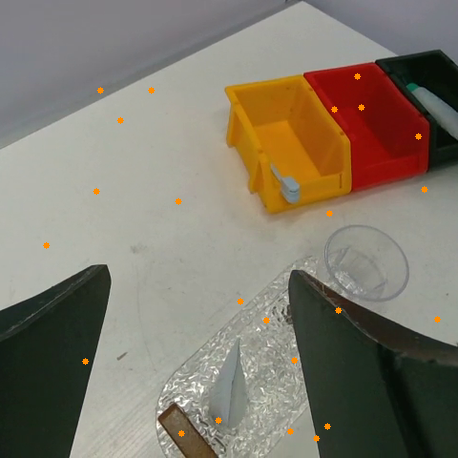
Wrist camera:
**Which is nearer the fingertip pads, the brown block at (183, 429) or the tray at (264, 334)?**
the brown block

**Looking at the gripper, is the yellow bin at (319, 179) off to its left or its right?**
right

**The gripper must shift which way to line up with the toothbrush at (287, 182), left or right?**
right

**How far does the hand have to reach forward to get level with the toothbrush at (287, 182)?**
0.248 metres

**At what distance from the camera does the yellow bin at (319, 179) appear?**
0.478 metres

